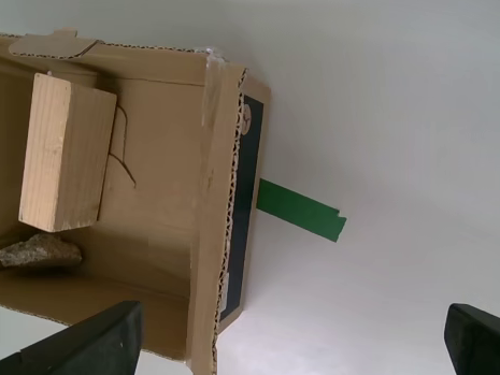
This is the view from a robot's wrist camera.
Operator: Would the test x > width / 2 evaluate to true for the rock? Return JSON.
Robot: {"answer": "no"}
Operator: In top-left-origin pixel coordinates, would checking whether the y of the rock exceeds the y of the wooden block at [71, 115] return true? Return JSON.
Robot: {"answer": "yes"}
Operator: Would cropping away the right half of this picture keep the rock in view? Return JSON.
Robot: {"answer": "yes"}
